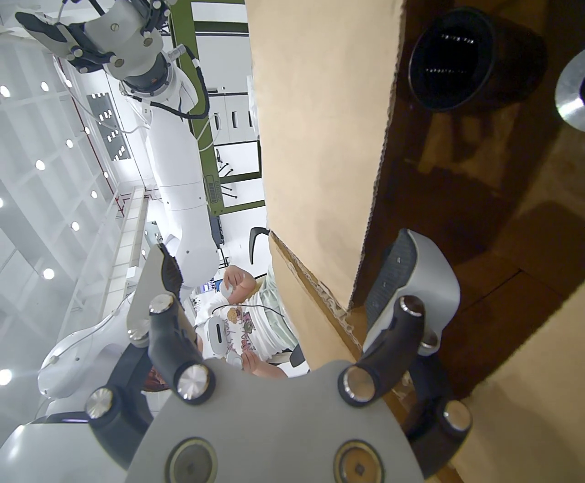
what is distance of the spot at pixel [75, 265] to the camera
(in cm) around 460 cm
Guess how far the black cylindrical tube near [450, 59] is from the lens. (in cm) around 10 cm
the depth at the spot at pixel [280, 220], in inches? around 7 in
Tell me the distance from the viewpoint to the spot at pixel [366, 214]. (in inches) around 4 in
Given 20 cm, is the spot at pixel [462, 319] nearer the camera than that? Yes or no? yes
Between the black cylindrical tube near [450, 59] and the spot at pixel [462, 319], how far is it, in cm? around 14 cm
